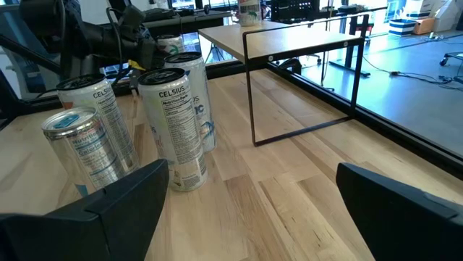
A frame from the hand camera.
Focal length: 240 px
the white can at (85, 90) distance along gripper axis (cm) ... 16.5
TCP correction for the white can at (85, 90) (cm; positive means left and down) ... [18.1, -0.5]
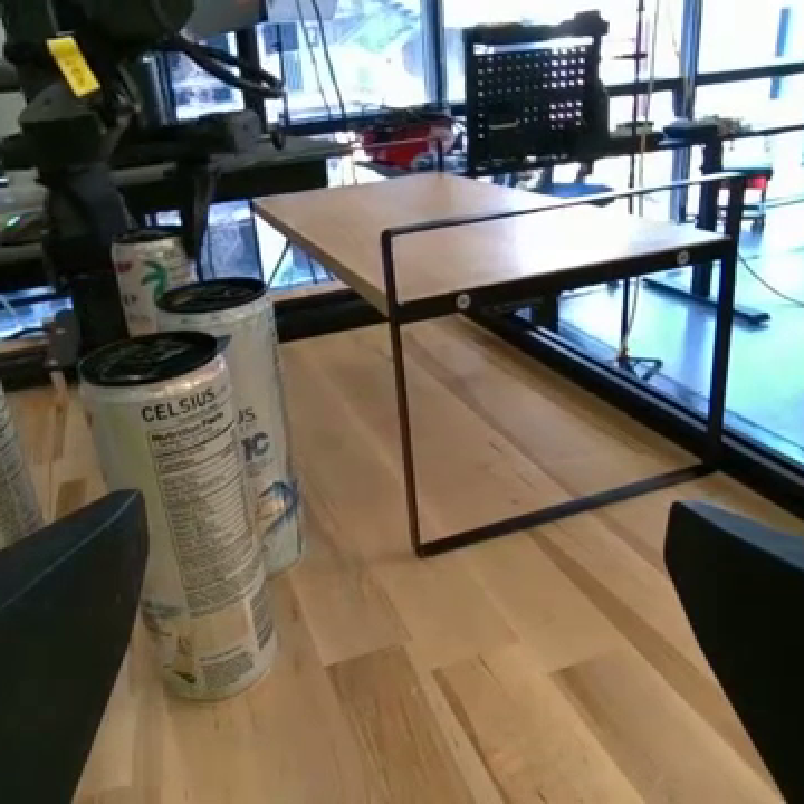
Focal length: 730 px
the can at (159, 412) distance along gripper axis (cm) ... 14.7
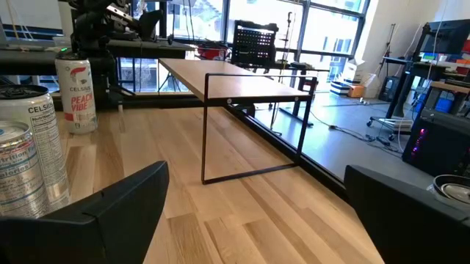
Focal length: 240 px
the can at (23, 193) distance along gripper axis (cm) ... 8.5
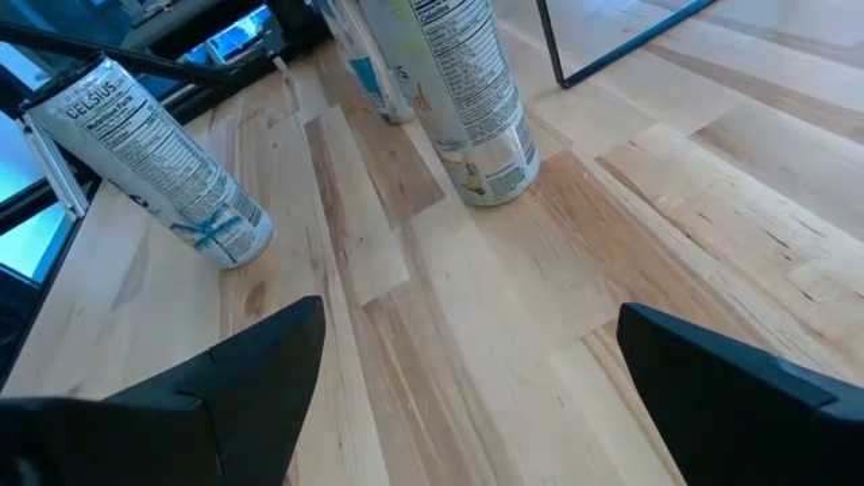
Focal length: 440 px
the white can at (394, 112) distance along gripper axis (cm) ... 30.1
